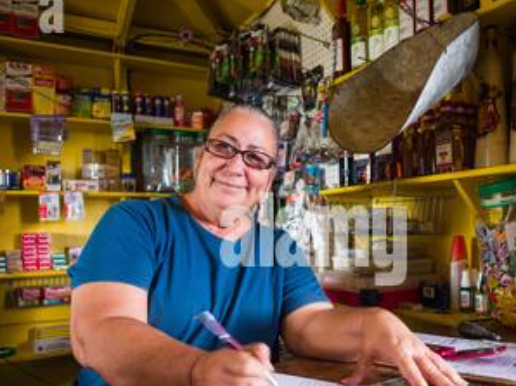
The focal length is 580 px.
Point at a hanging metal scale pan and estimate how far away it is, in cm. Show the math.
Pixel: (402, 83)
Edge pixels: (335, 139), (478, 25)
Span in the image = √((478 − 335)² + (139 − 25)²) = 183 px
True span ≈ 30.9 cm
Distance from the camera = focal length × true span ÷ span in the image = 580 × 30.9 ÷ 183 = 97.9 cm
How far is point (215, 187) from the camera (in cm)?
95.0
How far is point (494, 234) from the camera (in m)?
1.01
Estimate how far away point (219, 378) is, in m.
0.58
